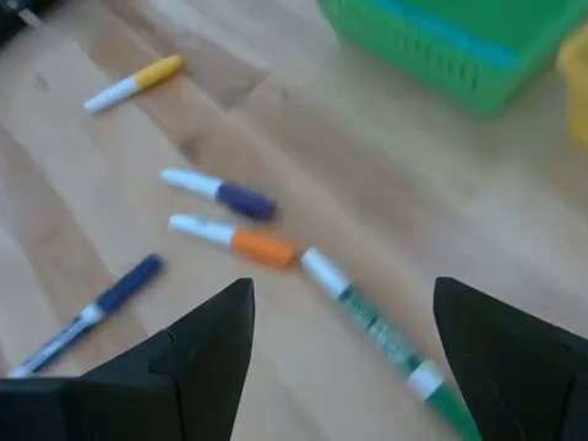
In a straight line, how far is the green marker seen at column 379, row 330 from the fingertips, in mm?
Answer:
The separation between the fingertips and the green marker seen at column 379, row 330 measures 87 mm.
